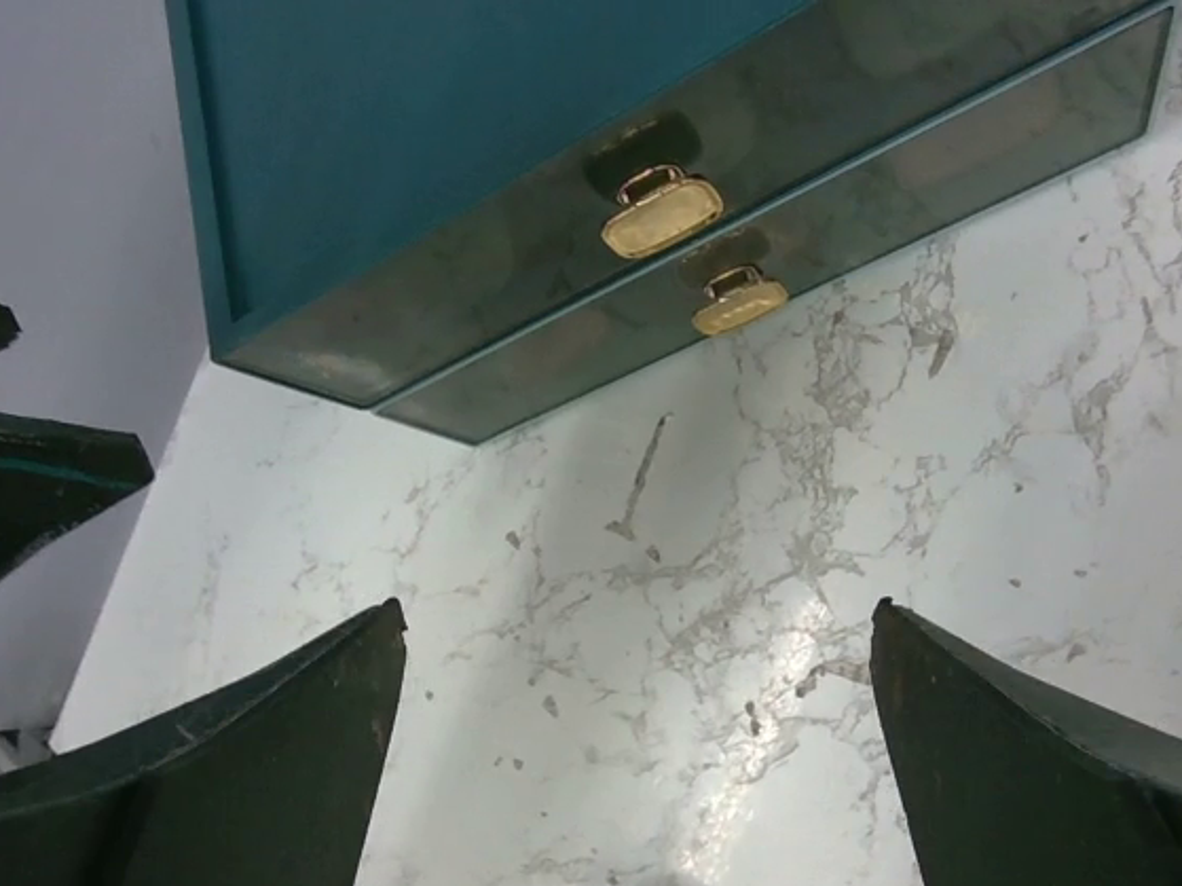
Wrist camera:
1. Estimate depth: the gold drawer handle at pixel 665,201. In centimeters, please.
26 centimetres
2. So how long's the gold drawer handle at pixel 665,201, in centimeters?
4 centimetres
3. Determine whether the gold drawer handle at pixel 665,201 is narrower than 5 centimetres.
Yes
